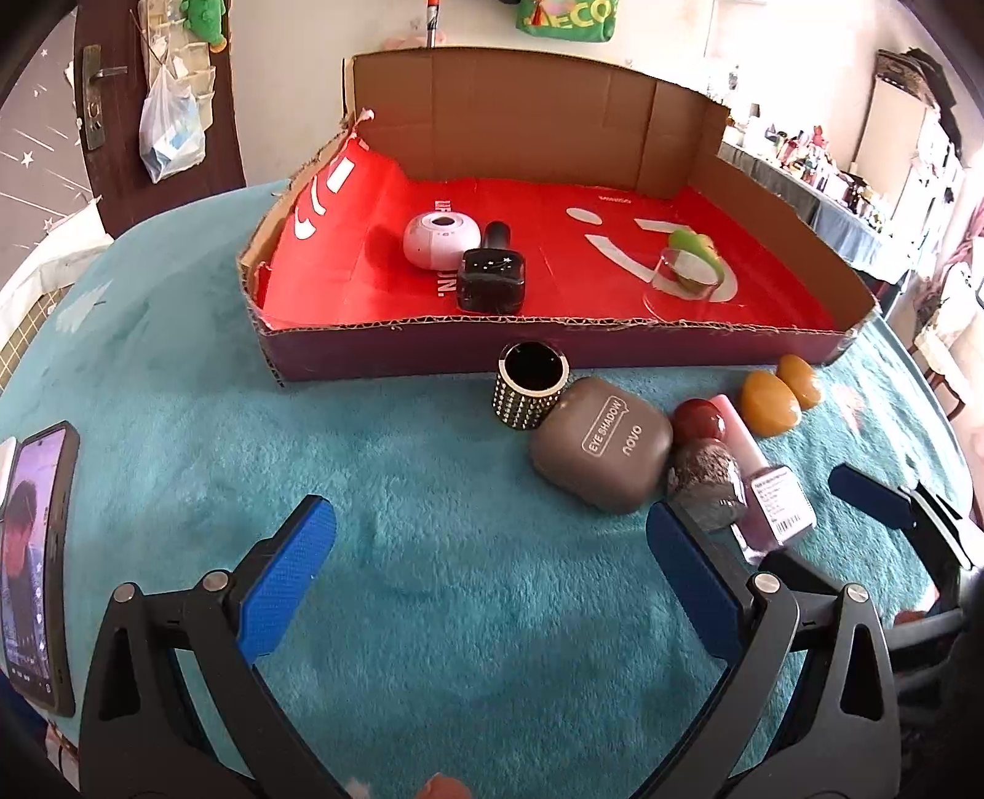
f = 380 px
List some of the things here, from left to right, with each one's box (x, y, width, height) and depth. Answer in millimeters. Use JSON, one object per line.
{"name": "red cardboard box", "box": [240, 48, 634, 332], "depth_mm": 318}
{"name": "black nail polish bottle", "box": [456, 221, 69, 94], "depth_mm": 182}
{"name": "clear plastic cup", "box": [643, 248, 80, 74], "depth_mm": 189}
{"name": "dark glitter bottle", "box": [667, 438, 80, 94], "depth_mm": 118}
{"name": "dark red ball", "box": [671, 398, 54, 49], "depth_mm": 138}
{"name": "pink nail polish bottle", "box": [710, 395, 106, 170], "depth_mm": 112}
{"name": "orange plastic fruit", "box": [739, 371, 62, 67], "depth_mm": 151}
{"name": "orange plastic fruit", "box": [776, 354, 48, 57], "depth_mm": 168}

